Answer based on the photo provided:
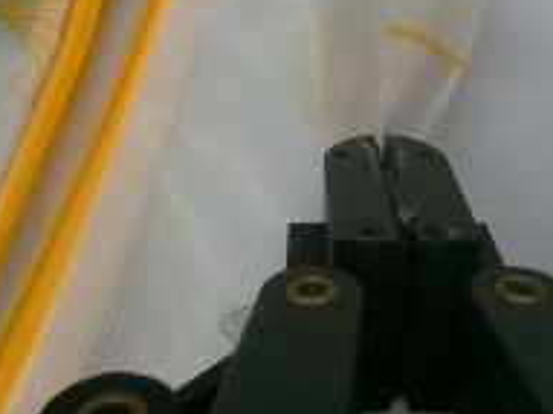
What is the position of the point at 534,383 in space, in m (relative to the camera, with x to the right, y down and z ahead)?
(0.024, 0.016, 0.056)

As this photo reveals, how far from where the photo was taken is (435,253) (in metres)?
0.075

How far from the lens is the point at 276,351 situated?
63 millimetres

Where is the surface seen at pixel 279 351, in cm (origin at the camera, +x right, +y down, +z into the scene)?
(0.0, 1.4, 6.3)

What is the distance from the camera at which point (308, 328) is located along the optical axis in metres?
0.066

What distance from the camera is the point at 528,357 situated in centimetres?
6.0

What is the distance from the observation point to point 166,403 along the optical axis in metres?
0.060

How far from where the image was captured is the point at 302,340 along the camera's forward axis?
6.4cm

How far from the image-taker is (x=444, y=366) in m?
0.078

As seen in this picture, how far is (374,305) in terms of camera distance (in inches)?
3.11

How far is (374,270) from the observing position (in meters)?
0.078

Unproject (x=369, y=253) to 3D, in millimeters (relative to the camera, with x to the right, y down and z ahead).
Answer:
(12, 6, 77)
